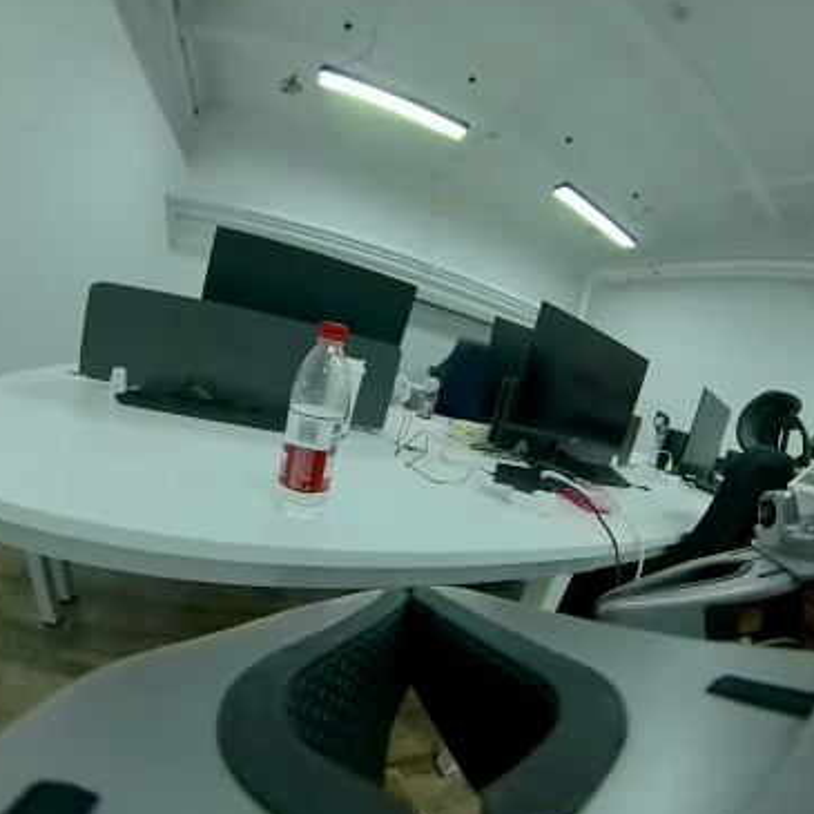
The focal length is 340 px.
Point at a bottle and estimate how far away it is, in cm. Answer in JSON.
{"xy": [322, 382], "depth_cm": 35.8}
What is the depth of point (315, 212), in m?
3.14
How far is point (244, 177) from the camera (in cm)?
280.0
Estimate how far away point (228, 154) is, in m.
2.68
